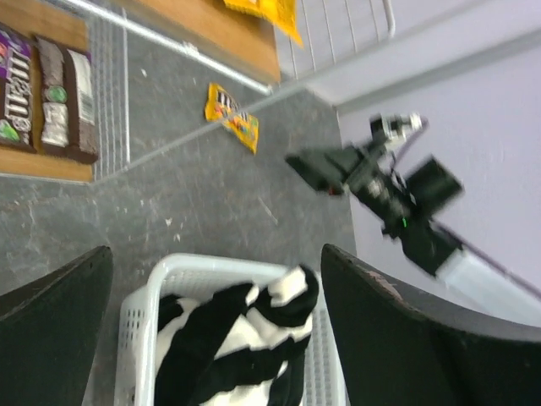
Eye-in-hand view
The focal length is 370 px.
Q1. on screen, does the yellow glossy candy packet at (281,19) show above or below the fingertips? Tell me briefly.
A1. The yellow glossy candy packet at (281,19) appears above the fingertips in the picture.

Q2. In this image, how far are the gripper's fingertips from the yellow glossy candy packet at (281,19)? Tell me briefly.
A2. Straight-line range from the fingertips to the yellow glossy candy packet at (281,19): 0.149 m.

